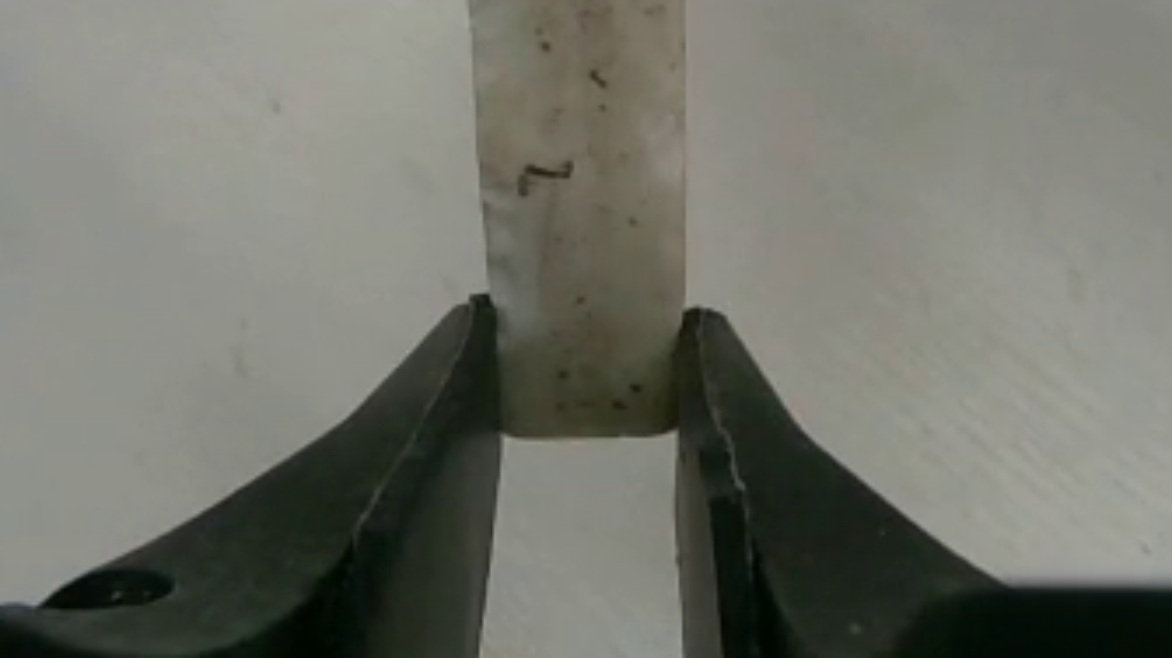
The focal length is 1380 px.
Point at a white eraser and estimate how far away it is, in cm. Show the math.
Location: (579, 155)
Edge pixels: (481, 166), (683, 166)
Size in pixels = 683 - 481 = 202 px
Physical size ≈ 2.0 cm
Distance from the camera = focal length · physical size / size in pixels = 1380 · 2.0 / 202 = 13.7 cm
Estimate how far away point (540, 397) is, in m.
0.14
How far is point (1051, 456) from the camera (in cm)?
25.9
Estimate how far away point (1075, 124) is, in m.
0.28
